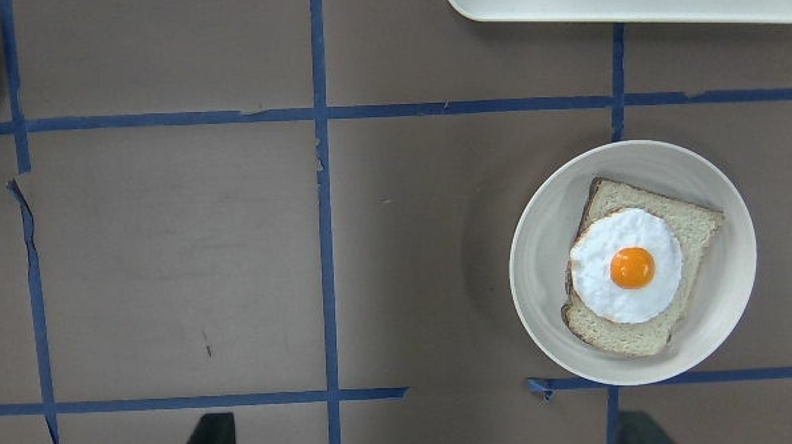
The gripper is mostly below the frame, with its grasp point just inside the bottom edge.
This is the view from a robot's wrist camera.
what sideways move puts the gripper in line with the plate at pixel (659, 167)?
Best guess: 21.8 centimeters right.
I'm the arm. In my wrist camera, how far is the plate at pixel (659, 167) above or below where I'm pointing?
Offset is 5.3 centimeters up.
Give me the in-plane correction for aiming the gripper at the bread.
The offset is 24.5 centimeters right and 0.8 centimeters up.
